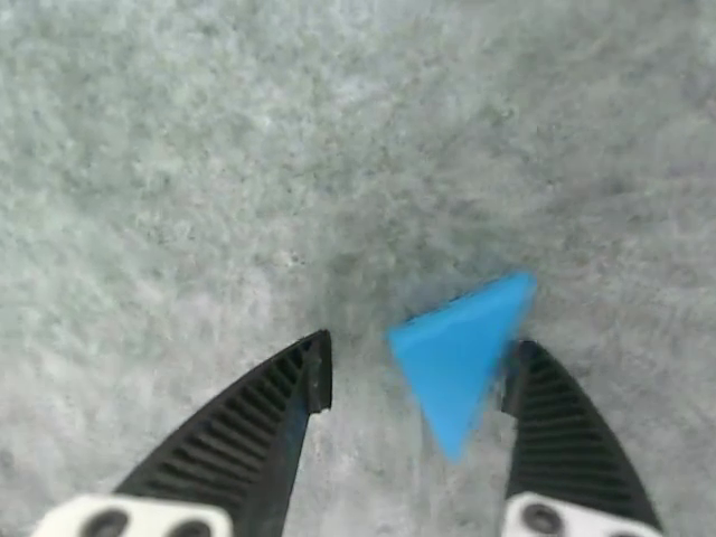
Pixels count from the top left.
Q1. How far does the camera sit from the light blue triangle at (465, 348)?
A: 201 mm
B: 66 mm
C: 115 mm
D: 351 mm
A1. C

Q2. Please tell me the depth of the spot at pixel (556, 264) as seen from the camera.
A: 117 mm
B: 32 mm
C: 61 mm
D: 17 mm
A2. A

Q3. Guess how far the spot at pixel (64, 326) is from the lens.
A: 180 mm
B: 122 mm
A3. B

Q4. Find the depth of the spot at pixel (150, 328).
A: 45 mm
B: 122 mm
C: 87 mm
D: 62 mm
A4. B

